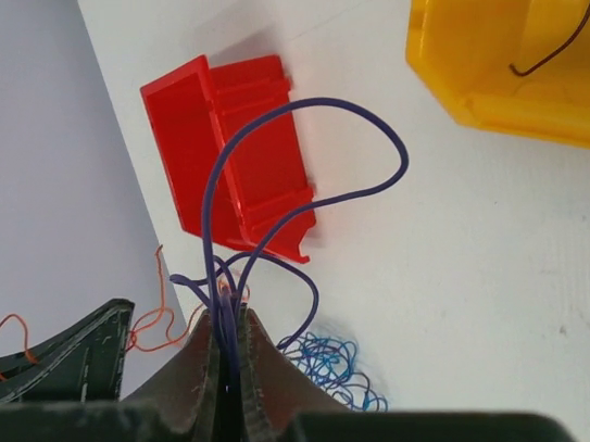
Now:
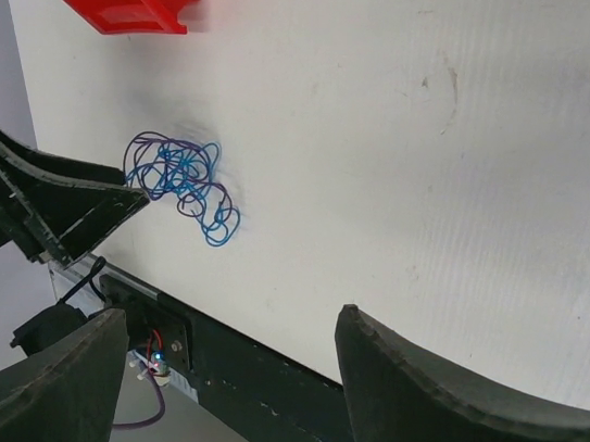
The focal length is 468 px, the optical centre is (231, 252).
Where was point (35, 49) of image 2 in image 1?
[170, 235]
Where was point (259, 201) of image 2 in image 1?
[404, 394]
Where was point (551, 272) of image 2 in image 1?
out of view
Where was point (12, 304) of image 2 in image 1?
out of view
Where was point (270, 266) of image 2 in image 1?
out of view
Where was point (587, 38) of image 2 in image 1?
out of view
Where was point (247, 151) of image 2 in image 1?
[384, 350]
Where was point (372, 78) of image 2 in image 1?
[503, 316]
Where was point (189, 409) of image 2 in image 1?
out of view
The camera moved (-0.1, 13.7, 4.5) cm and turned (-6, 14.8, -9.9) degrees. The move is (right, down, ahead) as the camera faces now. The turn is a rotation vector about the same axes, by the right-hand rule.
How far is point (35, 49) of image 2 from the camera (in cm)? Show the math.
Same point in image 1: (170, 235)
Lens distortion: small
Without the rotation = (170, 235) rotated by (6, -14.8, 9.9) degrees = (48, 160)
Shift in y = 160 - 49 = 111 px
Pixels from centre = 160 - 252 = -92 px
Depth = (focal length × move down - pixels from centre × move ahead) / shift = (468 × 13.7 - (-92) × 4.5) / 111 = (6411.6 - (-414)) / 111 = 6825.6 / 111 = 61.5 cm
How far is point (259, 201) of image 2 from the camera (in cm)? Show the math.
Same point in image 1: (404, 394)
Lens distortion: small
Without the rotation = (404, 394) rotated by (6, -14.8, 9.9) degrees = (253, 351)
Shift in y = 351 - 201 = 150 px
Pixels from centre = 351 - 252 = 99 px
Depth = (focal length × move down - pixels from centre × move ahead) / shift = (468 × 13.7 - 99 × 4.5) / 150 = (6411.6 - 445.5) / 150 = 5966.1 / 150 = 39.8 cm
